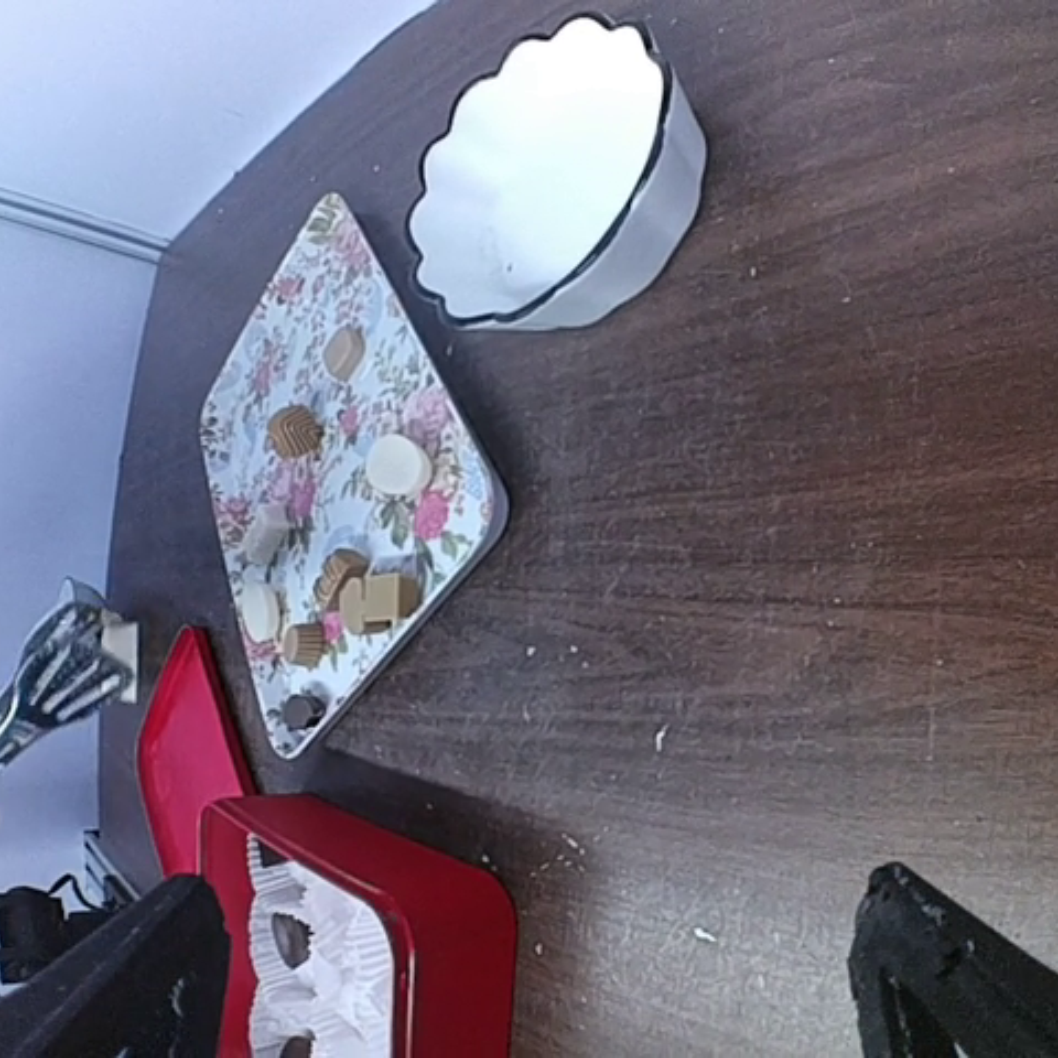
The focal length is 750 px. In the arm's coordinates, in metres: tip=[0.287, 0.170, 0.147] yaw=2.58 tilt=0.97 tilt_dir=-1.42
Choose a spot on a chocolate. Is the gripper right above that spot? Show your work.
Chocolate: pixel (395, 466)
Going straight down, the gripper lands at: (874, 802)
Gap right in the image: about -0.193 m
Gap up in the image: about 0.144 m
Image right, in the arm's axes = (cos(yaw), sin(yaw)) = (cos(2.58), sin(2.58)) = (-0.846, 0.533)
Image up, in the arm's axes = (-sin(yaw), cos(yaw)) = (-0.533, -0.846)
Move = gap right * image right + gap up * image up = -0.193 * (-0.846, 0.533) + 0.144 * (-0.533, -0.846) = (0.087, -0.225) m
Goal = tip + move = (0.287, 0.170) + (0.087, -0.225) = (0.374, -0.055) m
Length of the move = sqrt(0.087^2 + (-0.225)^2) = 0.241 m
Lined up (within 0.02 m)? 0.241 >= 0.02, so no
